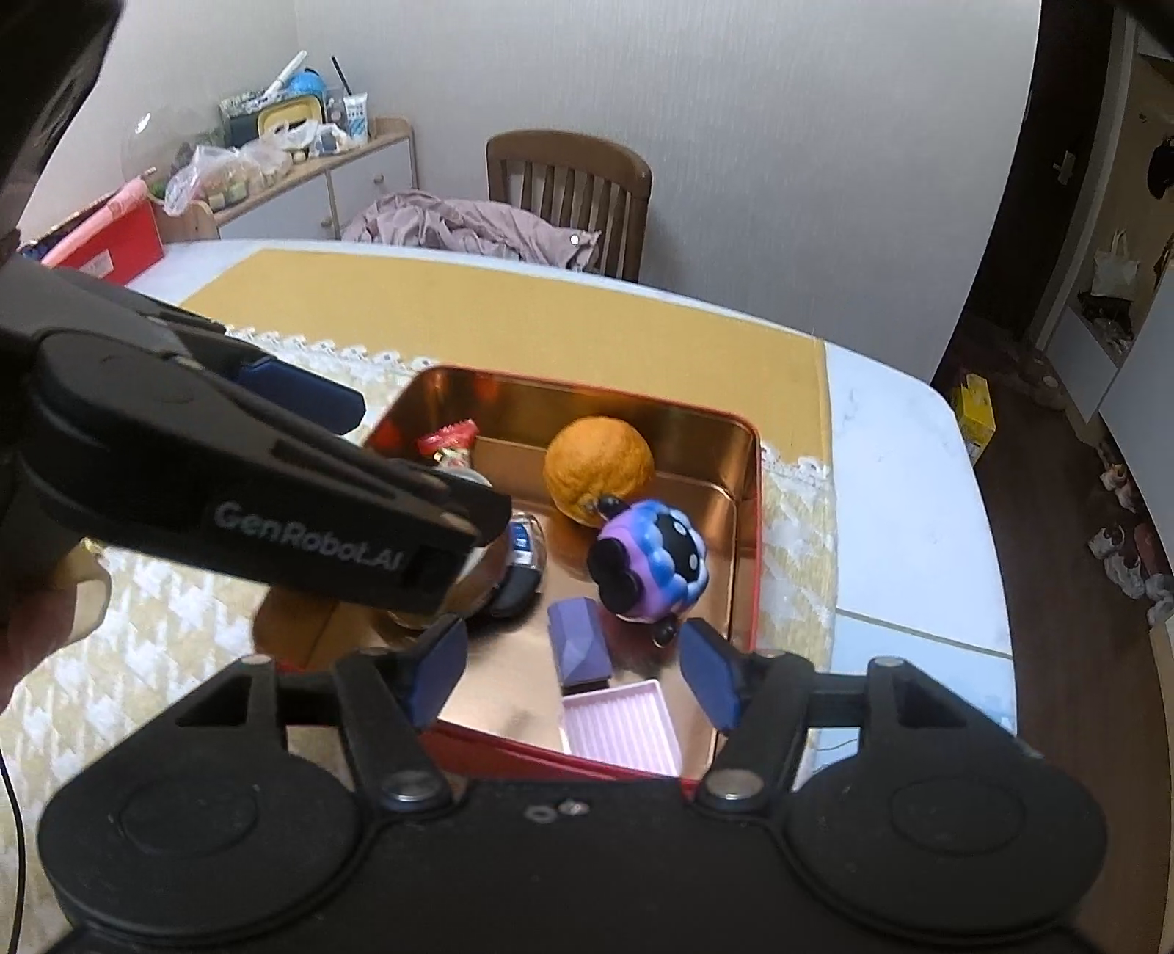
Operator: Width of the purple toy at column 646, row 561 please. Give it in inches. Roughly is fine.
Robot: It's about 2 inches across.
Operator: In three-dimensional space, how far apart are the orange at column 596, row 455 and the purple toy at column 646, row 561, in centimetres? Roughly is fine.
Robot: Looks like 6 centimetres.
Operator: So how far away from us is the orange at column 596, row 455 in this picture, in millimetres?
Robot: 246 millimetres from the camera.
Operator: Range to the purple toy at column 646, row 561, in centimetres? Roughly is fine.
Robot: 21 centimetres from the camera.
